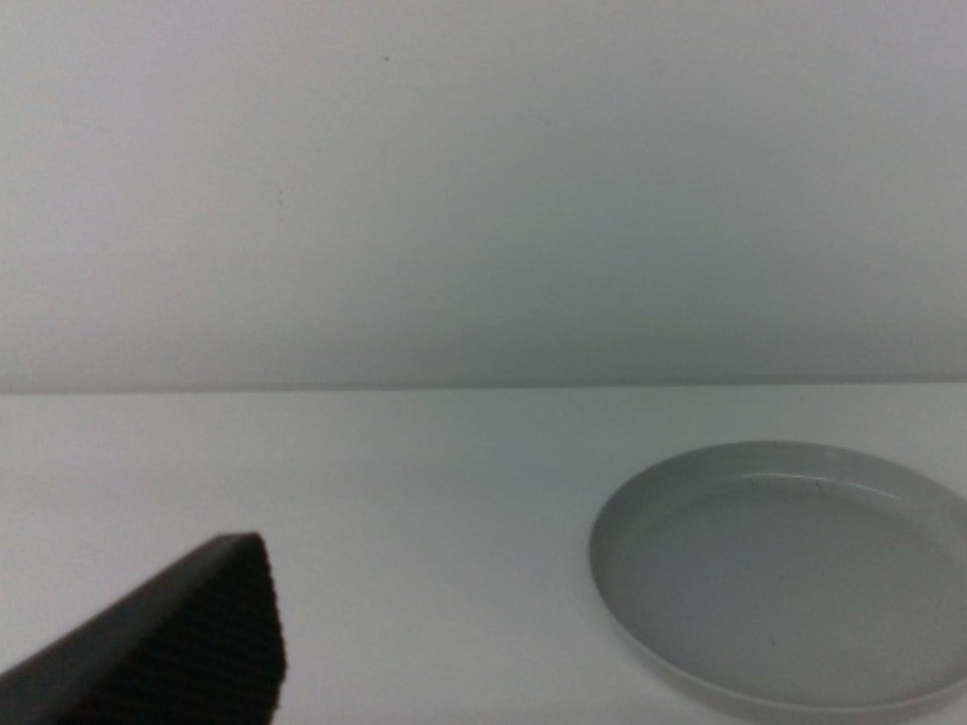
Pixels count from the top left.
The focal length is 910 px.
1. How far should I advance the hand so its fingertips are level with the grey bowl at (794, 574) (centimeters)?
About 27.6 cm along the axis.
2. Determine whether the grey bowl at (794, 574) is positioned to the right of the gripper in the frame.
yes
